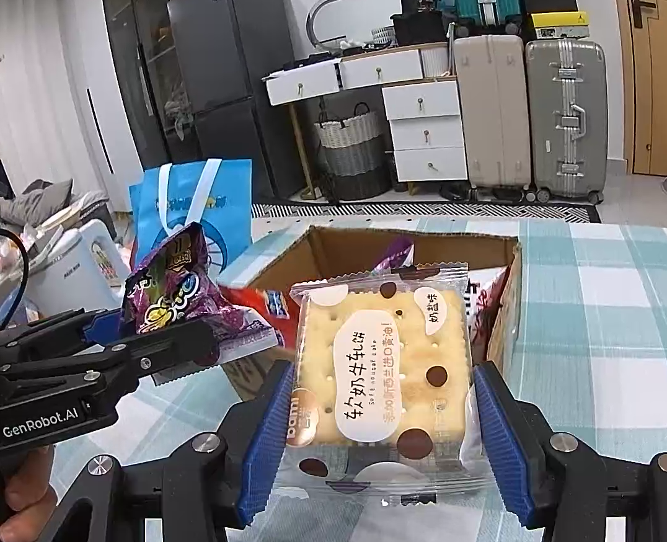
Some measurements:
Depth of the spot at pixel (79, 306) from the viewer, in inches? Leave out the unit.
23

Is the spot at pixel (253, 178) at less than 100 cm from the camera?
no

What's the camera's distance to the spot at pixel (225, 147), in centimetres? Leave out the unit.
232

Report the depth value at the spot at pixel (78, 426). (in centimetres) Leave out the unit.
14

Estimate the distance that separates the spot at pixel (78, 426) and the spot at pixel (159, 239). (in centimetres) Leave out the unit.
59

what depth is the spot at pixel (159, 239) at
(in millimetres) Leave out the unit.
672

